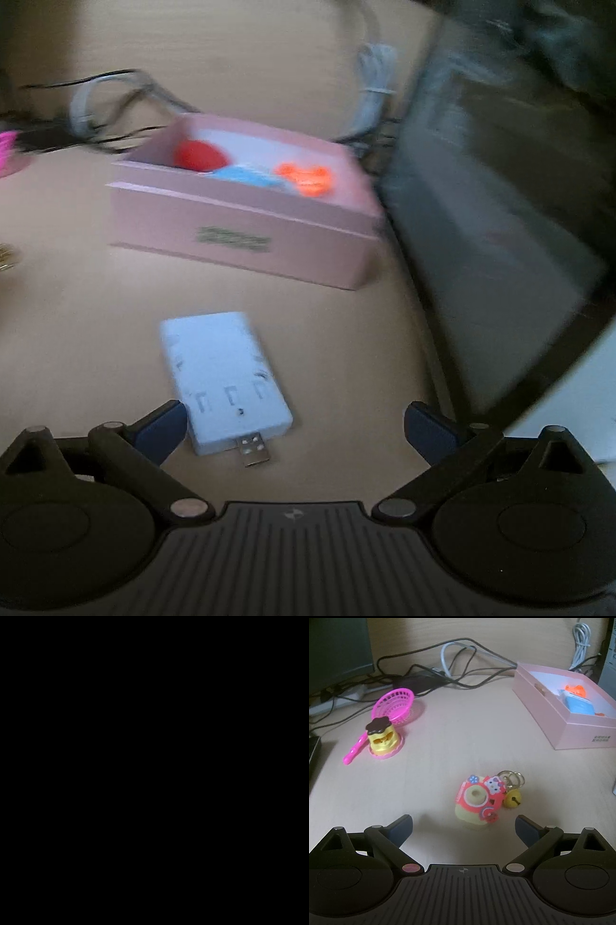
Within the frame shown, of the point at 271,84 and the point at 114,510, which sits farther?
the point at 271,84

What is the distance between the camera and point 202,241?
25.0 cm

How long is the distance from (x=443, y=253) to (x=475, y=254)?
3.8 cm

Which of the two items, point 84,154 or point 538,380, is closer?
point 538,380

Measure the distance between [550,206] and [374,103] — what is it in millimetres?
334

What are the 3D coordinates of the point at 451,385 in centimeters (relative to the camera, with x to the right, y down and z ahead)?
(8.5, 4.5, 19.2)

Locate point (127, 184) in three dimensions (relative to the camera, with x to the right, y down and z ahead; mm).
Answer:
(-127, -90, 218)

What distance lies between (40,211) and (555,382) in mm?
396

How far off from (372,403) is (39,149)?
0.51 m

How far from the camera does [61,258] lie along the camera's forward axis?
216mm

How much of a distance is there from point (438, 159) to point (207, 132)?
0.26 m

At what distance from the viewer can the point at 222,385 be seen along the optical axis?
0.545 ft

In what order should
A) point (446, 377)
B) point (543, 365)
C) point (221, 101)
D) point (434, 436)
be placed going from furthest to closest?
point (221, 101) > point (446, 377) > point (543, 365) > point (434, 436)

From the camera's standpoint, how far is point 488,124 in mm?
220

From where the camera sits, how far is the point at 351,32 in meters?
0.36

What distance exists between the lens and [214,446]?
14.9 centimetres

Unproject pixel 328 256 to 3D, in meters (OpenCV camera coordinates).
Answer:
(0.015, -0.038, 0.263)

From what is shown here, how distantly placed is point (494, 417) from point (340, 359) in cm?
10.6

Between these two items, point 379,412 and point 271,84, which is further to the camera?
point 271,84

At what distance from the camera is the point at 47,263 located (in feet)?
0.68

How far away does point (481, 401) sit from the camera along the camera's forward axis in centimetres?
16.3

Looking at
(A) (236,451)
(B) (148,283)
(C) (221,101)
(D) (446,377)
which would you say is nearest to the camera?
(A) (236,451)

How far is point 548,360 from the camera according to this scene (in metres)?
0.13
